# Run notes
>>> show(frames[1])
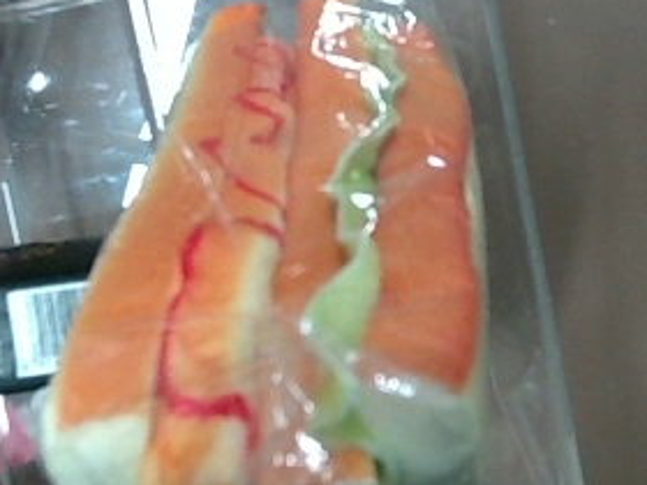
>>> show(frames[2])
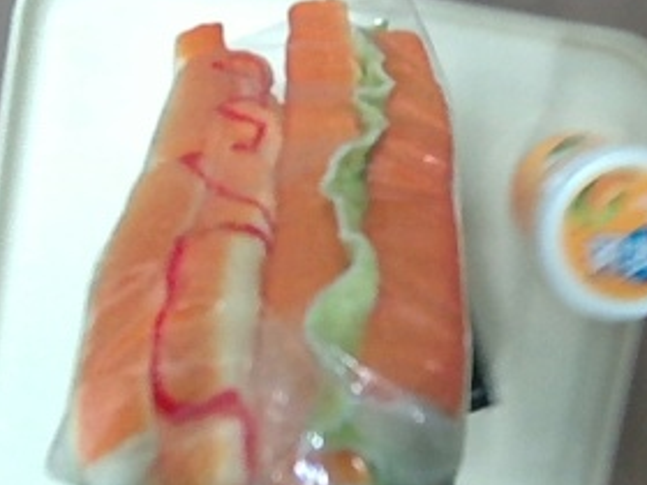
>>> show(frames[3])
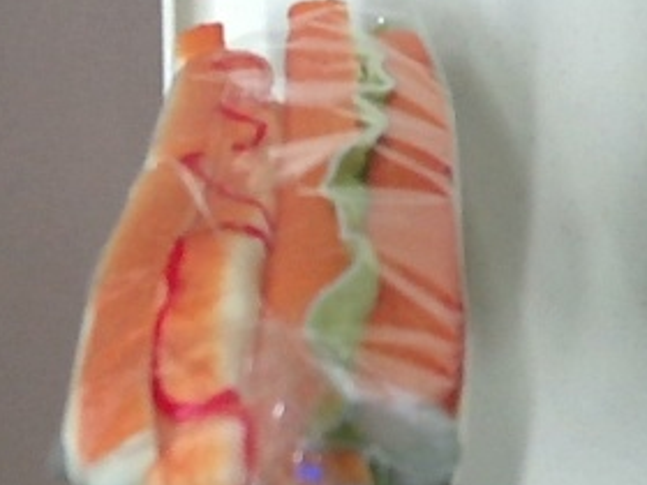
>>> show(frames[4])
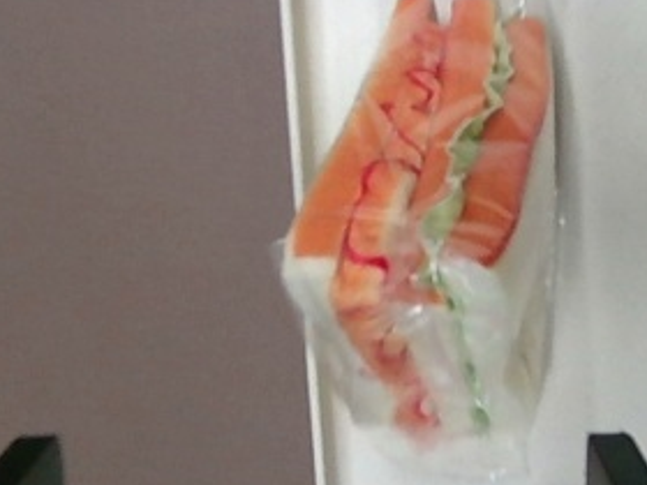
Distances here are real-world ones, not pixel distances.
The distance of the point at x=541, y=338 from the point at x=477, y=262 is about 2.7 inches.
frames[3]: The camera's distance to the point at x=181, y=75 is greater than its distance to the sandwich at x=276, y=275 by 1.3 inches.
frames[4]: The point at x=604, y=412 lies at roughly 11.5 inches from the camera.
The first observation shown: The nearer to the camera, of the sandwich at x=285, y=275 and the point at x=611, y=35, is the sandwich at x=285, y=275.
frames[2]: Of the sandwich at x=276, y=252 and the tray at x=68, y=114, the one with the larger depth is the tray.
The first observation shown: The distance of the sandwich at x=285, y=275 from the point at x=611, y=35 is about 10.0 inches.
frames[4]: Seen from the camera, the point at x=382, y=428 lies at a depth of 9.3 inches.
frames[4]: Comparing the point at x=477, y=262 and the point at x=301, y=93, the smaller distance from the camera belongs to the point at x=477, y=262.
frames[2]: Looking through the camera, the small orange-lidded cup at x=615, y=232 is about 11.0 inches away.
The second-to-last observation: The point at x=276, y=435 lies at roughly 4.0 inches from the camera.
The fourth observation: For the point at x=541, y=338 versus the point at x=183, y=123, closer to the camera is the point at x=541, y=338.
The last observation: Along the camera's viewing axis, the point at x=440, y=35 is 9.2 inches out.
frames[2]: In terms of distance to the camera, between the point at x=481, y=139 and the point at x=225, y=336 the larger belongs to the point at x=481, y=139.
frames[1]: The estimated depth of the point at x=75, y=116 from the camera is 13.6 inches.
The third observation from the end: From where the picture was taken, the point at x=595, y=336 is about 14.7 inches away.
